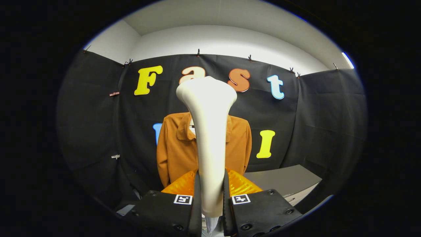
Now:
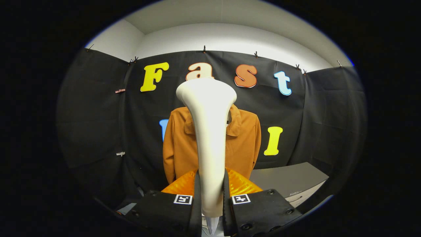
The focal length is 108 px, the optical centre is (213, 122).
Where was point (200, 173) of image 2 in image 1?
on the gripper
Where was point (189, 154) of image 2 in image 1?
[182, 159]
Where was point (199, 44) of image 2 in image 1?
[193, 48]
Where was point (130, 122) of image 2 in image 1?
[125, 125]
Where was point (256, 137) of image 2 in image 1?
[247, 142]
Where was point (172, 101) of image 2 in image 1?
[165, 106]
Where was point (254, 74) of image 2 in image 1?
[247, 78]
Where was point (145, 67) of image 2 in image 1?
[139, 71]
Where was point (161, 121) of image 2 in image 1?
[154, 125]
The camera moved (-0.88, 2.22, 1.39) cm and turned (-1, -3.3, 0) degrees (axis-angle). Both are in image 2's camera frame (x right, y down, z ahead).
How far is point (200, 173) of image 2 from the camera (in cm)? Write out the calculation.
In image 1: it moves with the camera, so can't triangulate
Depth ≈ 11.3 cm
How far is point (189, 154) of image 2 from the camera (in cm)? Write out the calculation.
In image 1: (182, 159)
Lens distortion: too large to triangulate
Depth ≈ 42.7 cm
